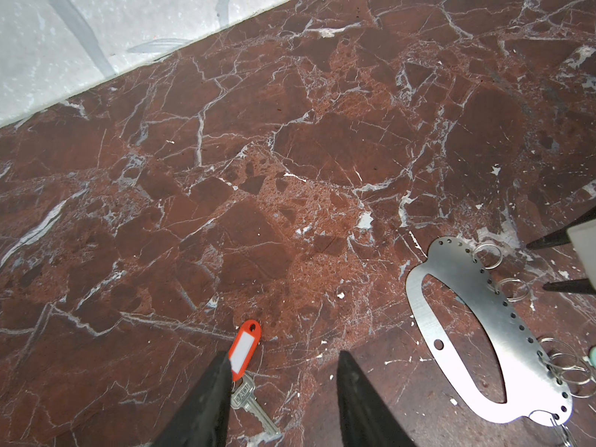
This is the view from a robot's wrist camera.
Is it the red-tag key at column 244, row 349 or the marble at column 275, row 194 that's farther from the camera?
Probably the marble.
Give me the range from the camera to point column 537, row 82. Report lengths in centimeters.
Close to 33.9 cm.
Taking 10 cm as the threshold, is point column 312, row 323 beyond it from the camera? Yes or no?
yes
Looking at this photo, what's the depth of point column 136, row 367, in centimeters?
Depth: 21.9 cm.
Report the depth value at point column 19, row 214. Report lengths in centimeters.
I'd say 27.9 cm.
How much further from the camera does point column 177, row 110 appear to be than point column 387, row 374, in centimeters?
The gap is 11.7 cm.
